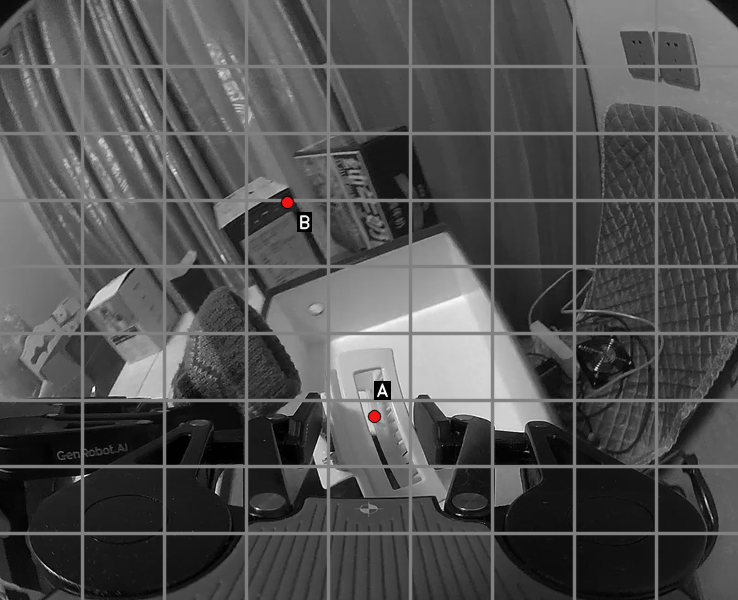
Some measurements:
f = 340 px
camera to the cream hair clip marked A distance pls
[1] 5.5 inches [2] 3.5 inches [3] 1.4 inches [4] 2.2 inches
1
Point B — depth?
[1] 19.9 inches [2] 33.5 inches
1
